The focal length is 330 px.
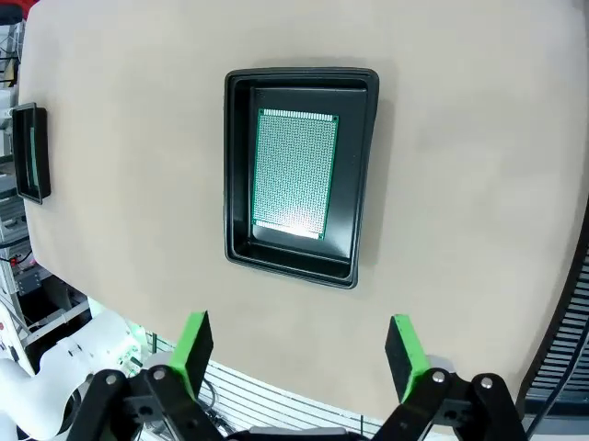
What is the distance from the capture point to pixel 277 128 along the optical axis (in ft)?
1.005

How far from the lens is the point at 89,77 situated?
38.6cm

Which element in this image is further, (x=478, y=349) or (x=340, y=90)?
(x=478, y=349)

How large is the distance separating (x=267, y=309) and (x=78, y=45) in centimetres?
49.1

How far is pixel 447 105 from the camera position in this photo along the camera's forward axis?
0.807ft

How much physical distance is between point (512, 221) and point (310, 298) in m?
0.219

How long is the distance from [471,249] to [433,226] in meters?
0.043

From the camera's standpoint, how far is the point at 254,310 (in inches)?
15.14

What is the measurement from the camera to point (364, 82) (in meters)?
0.243

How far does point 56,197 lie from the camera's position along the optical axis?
49.6 cm

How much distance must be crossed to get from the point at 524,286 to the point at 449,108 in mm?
181

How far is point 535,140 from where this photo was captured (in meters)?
0.223

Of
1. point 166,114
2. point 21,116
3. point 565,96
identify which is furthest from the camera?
point 21,116

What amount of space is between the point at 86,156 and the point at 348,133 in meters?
0.399

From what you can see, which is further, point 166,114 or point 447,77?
point 166,114

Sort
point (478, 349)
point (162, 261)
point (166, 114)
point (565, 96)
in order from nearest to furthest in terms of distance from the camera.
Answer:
1. point (565, 96)
2. point (478, 349)
3. point (166, 114)
4. point (162, 261)

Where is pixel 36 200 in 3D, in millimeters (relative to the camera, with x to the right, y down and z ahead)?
(-487, -53, 484)

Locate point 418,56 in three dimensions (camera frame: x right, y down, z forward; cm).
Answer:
(10.5, -14.7, 24.2)

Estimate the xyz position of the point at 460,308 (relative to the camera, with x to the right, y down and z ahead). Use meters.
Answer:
(0.163, 0.079, 0.291)

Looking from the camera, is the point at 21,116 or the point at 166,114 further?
the point at 21,116

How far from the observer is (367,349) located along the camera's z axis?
34.3cm

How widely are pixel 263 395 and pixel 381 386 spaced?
14.22 inches

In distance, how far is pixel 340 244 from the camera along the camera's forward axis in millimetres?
319
